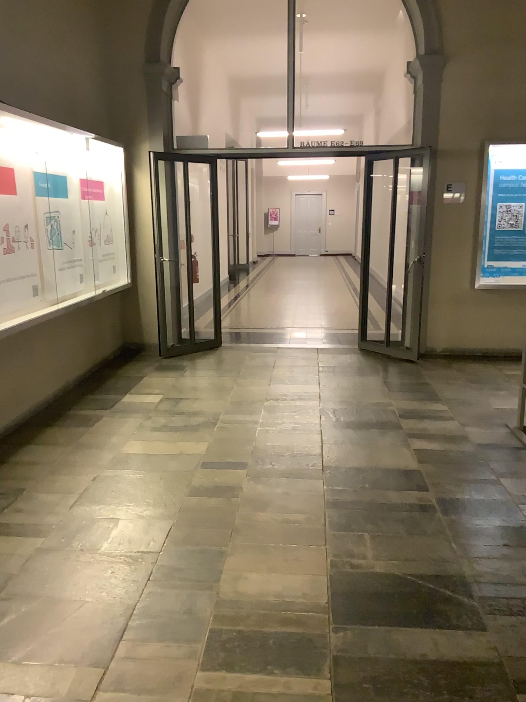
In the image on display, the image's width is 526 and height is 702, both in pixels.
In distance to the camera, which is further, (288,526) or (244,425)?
(244,425)

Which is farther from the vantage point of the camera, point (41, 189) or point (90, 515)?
point (41, 189)

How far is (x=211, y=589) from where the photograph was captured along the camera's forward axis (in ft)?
7.86

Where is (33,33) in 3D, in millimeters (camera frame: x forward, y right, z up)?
(4277, -1682, 2277)

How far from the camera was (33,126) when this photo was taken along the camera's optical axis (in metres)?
4.18

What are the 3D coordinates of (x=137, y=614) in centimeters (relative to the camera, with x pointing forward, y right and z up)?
(224, -48, -104)

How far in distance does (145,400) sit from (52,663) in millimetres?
2877

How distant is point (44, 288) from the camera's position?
14.7 feet

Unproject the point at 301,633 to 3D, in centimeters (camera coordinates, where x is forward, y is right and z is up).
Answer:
(213, 14, -106)

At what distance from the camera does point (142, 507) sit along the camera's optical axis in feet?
10.1

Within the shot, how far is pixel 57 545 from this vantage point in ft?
8.89

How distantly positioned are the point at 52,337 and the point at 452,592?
11.4 ft

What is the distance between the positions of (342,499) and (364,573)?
0.67 metres

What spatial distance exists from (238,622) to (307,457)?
5.16ft

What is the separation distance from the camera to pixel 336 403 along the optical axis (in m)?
4.69

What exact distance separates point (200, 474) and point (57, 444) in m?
1.12

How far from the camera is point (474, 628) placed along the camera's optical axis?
2.15m

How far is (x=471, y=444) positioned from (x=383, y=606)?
6.12 ft

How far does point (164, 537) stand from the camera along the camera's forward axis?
2.78 m

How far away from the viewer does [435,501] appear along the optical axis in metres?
3.10
